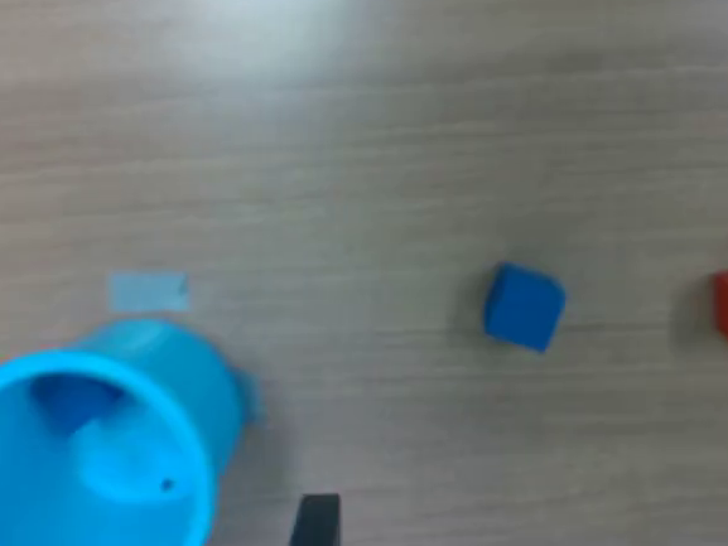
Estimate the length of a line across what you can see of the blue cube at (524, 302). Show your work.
Physical size ≈ 3.0 cm
Edges: (511, 342), (536, 272)
Apparent size = √((536 − 511)² + (342 − 272)²) = 74 px
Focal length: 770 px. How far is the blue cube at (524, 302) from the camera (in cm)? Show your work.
Distance = focal length × physical size ÷ apparent size = 770 × 3.0 ÷ 74 = 31.2 cm
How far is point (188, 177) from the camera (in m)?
0.33
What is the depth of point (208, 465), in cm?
26.7
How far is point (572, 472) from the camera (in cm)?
34.3
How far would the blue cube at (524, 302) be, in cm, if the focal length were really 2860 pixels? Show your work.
Distance = focal length × physical size ÷ apparent size = 2860 × 3.0 ÷ 74 = 115.9 cm
